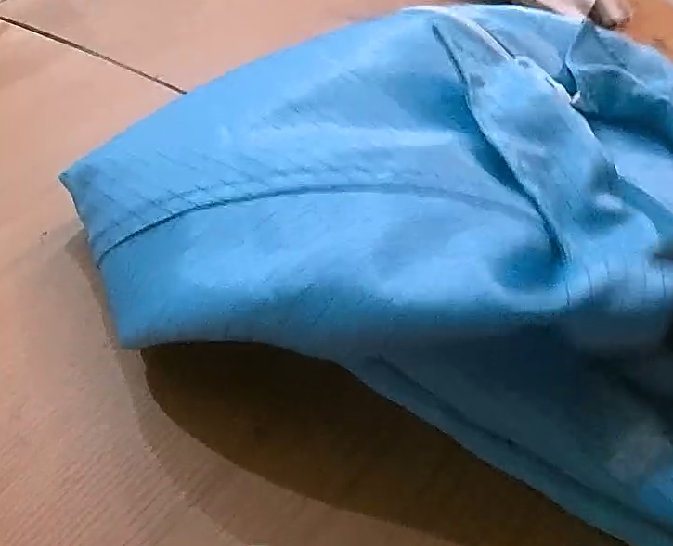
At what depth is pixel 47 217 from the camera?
22.9 cm

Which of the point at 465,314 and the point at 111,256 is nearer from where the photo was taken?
the point at 465,314

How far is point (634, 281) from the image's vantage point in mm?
121

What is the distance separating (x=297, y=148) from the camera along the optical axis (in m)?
0.16

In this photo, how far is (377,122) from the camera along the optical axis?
0.573 ft

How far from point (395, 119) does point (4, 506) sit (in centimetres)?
17.1

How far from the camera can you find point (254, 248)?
0.15 meters

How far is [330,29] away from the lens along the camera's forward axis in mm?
372

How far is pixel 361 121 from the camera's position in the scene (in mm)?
175

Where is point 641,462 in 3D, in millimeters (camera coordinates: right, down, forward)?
(83, 49, 133)

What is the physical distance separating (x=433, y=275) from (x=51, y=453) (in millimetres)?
128

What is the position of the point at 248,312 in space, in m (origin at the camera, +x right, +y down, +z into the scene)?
(-0.022, 0.009, 0.140)

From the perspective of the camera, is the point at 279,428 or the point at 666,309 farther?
the point at 279,428

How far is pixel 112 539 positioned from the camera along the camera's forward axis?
143mm

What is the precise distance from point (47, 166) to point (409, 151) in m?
0.19

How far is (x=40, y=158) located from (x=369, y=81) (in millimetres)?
174

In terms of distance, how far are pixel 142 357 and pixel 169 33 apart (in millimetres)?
262

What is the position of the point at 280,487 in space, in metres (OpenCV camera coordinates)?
(-0.017, 0.062, 0.159)

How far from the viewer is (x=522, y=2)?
0.41 metres

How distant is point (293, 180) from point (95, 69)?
24.0 cm
